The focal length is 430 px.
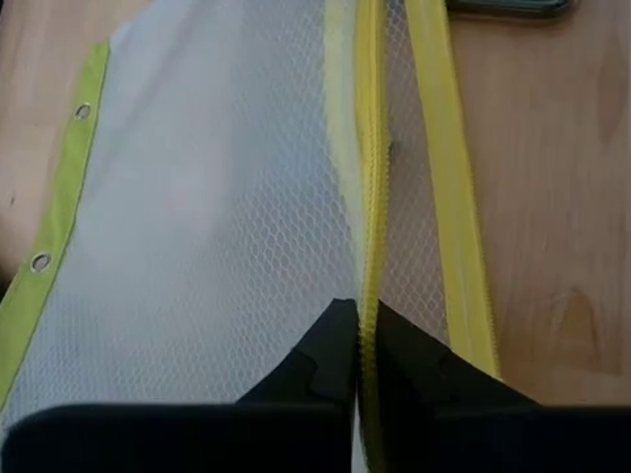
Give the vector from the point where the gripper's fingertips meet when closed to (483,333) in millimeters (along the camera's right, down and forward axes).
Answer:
(50, 14, 42)

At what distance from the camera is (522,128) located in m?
0.166

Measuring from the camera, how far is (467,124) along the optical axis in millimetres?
176

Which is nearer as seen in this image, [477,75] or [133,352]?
[477,75]

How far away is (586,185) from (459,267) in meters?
0.053

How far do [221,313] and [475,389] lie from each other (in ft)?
0.499

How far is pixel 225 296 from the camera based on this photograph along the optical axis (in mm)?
198

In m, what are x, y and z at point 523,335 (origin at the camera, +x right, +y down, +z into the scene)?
(0.075, 0.036, 0.152)

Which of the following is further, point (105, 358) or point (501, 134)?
point (105, 358)

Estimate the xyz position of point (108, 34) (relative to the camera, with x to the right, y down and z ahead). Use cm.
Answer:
(-15.0, -14.6, 30.7)

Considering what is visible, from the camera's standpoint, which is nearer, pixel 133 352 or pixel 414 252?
pixel 414 252

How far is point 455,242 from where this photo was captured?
0.535ft

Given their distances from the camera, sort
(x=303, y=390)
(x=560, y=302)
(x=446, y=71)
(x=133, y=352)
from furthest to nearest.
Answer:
1. (x=133, y=352)
2. (x=446, y=71)
3. (x=560, y=302)
4. (x=303, y=390)

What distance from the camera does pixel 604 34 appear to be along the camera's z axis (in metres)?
0.159

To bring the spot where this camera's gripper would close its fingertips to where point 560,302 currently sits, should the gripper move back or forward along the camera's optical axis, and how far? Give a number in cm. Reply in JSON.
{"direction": "forward", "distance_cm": 3.9}

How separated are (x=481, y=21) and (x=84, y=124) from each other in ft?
0.837

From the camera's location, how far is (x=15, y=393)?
0.722ft

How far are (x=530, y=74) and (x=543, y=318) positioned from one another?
0.314 feet

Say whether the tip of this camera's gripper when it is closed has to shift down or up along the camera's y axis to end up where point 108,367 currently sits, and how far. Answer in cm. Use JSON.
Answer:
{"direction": "down", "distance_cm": 4.6}

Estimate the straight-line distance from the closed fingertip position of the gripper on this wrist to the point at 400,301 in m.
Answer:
0.056

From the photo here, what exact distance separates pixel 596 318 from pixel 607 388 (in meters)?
0.023

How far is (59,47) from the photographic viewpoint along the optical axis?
0.335 m

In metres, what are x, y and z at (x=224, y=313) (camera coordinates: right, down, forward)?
(-0.042, 0.036, 0.196)

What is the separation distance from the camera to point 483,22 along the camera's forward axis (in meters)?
0.181

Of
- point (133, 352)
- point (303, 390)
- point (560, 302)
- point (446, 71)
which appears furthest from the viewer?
point (133, 352)

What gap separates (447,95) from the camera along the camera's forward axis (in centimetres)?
17.6
